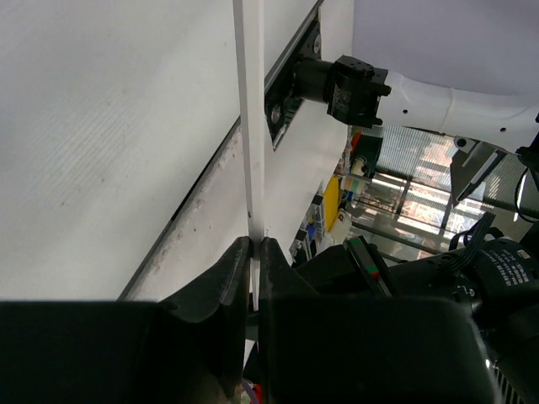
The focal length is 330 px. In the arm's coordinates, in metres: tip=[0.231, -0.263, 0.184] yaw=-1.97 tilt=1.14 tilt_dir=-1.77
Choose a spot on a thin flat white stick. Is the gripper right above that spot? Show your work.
Thin flat white stick: pixel (249, 127)
Going straight down, the gripper lands at: (25, 162)
Error right in the picture ≈ -0.010 m, ignoring height (the point only appears right of the landing spot because of the viewpoint)
Error up in the picture ≈ 0.063 m
Picture right, in the arm's axes = (cos(yaw), sin(yaw)) = (cos(-1.97), sin(-1.97)) = (-0.389, -0.921)
Picture up, in the arm's axes = (-sin(yaw), cos(yaw)) = (0.921, -0.389)
Move = error right × picture right + error up × picture up = -0.010 × (-0.389, -0.921) + 0.063 × (0.921, -0.389) = (0.062, -0.015) m
New position = tip + move = (0.231, -0.263) + (0.062, -0.015) = (0.293, -0.278) m
Length of the move = √(0.062² + (-0.015)²) = 0.064 m
Lined up (within 0.02 m)? 0.064 ≥ 0.02, so no
